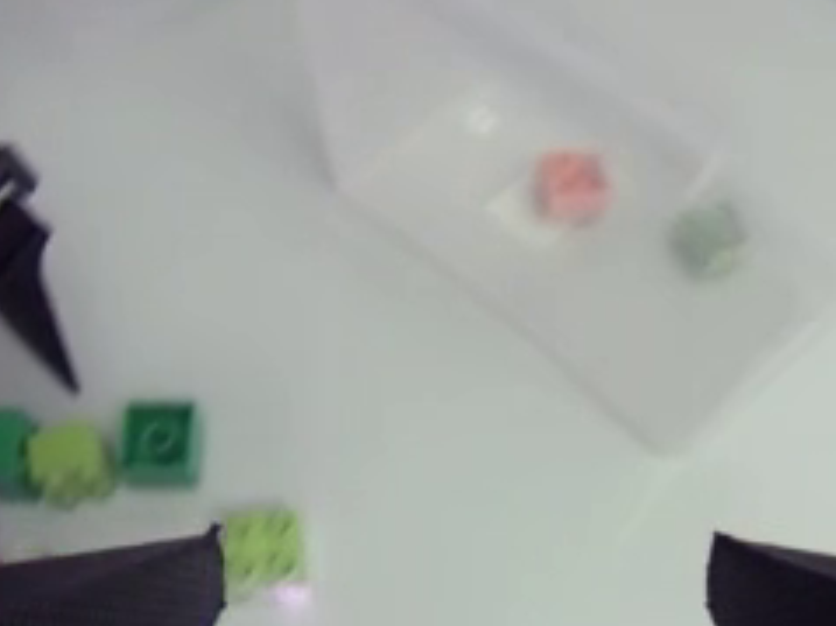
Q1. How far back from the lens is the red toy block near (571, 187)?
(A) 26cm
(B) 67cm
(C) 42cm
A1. (A) 26cm

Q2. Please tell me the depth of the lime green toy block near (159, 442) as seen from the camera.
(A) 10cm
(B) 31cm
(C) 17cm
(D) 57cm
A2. (B) 31cm

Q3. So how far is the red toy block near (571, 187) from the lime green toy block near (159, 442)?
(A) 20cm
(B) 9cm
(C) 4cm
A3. (A) 20cm

